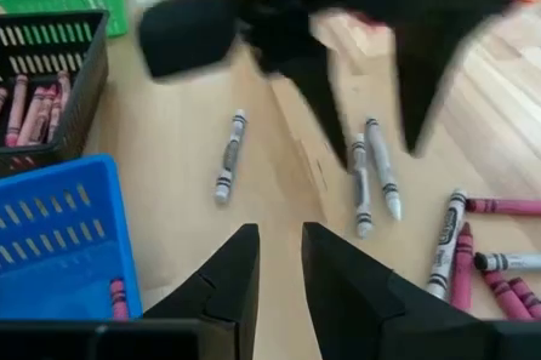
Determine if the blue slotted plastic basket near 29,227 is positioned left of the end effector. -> yes
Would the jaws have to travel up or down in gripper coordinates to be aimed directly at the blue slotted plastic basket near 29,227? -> It's down in the gripper's frame.
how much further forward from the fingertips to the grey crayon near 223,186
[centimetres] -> Around 13.7 cm to go.
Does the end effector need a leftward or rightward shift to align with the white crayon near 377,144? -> Easy: right.
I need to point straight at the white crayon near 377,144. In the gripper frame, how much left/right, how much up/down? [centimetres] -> The gripper should go 7.8 cm to the right and 2.3 cm down.
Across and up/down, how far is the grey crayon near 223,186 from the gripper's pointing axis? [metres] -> The in-plane displacement from the gripper axis to the grey crayon near 223,186 amounts to 0.026 m to the left and 0.043 m down.
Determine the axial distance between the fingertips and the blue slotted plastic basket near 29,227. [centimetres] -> It's 8.4 cm.
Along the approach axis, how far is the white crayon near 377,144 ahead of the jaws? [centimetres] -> Roughly 16.2 cm ahead of the tips.
